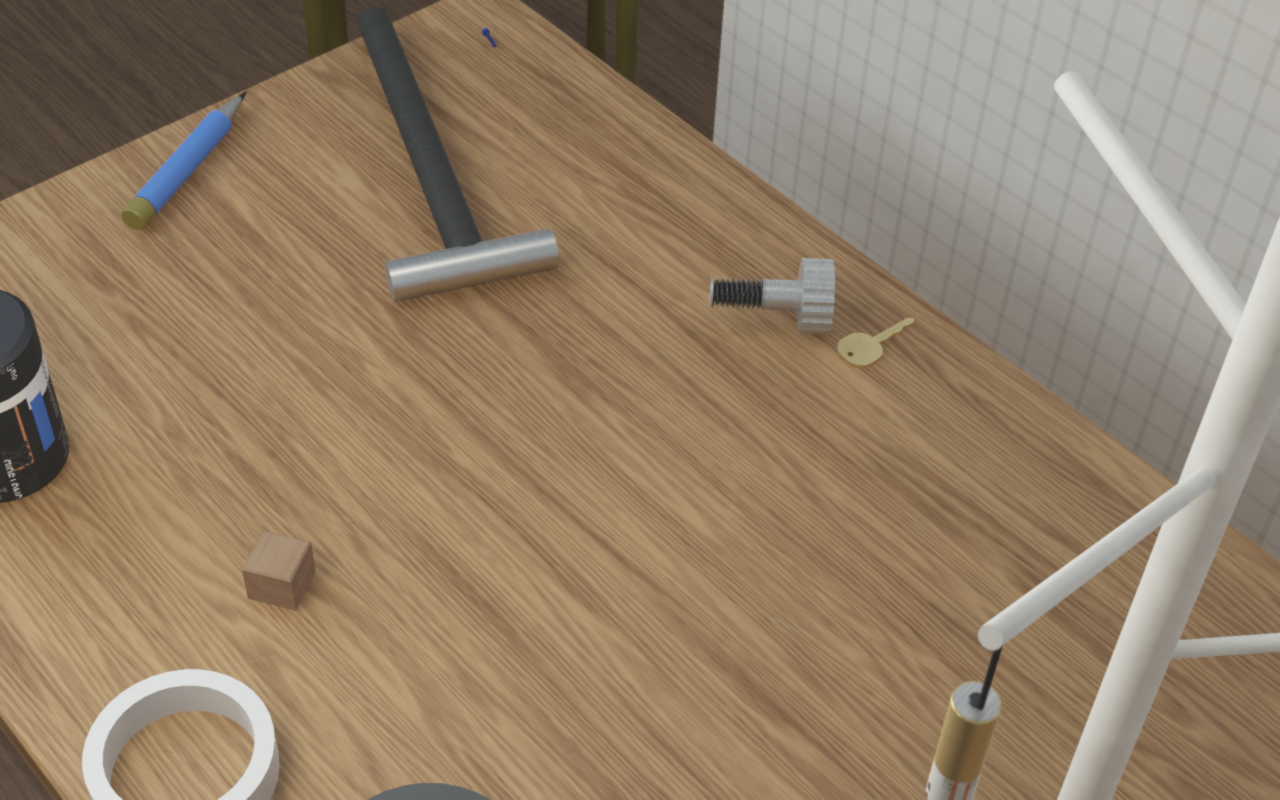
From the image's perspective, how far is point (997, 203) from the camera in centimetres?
153.6

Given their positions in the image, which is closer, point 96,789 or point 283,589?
point 96,789

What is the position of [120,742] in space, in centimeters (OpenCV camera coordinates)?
(-27.0, 17.8, 96.4)

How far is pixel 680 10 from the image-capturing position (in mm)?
2933

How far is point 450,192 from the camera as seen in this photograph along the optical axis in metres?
1.236

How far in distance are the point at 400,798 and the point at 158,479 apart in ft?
0.966

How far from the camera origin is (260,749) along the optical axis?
0.943 meters

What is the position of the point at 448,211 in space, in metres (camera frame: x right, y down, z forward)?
(-0.126, -0.124, 1.224)

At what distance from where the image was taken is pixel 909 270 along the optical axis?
1669 mm

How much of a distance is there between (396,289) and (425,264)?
0.081 feet

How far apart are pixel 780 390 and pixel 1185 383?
1.517ft

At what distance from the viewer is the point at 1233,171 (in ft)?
4.354

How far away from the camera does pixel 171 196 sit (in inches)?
49.41

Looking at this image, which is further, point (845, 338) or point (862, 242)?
point (862, 242)

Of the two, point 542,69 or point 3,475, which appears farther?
point 542,69

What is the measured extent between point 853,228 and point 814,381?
0.565 meters

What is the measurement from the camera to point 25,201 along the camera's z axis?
4.112 feet
